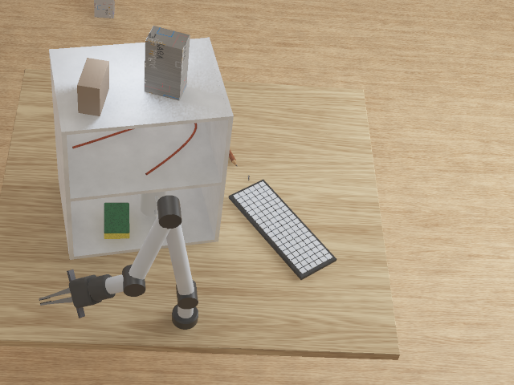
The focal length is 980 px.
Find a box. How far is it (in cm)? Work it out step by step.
Location: (93, 87)
Edge pixels: (88, 114), (97, 60)
Span in pixels = √((97 − 88)² + (114 − 60)²) = 55 px
Real span ≈ 13.5 cm
Distance = focal length × real span ÷ span in pixels = 980 × 13.5 ÷ 55 = 240.5 cm
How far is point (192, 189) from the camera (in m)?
2.945
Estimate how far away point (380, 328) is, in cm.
270.1
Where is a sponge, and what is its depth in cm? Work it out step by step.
Location: (116, 220)
Edge pixels: (104, 220), (128, 220)
Span in pixels = 128 − 104 = 24 px
Real span ≈ 7.0 cm
Distance = focal length × real span ÷ span in pixels = 980 × 7.0 ÷ 24 = 285.8 cm
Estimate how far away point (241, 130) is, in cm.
314.7
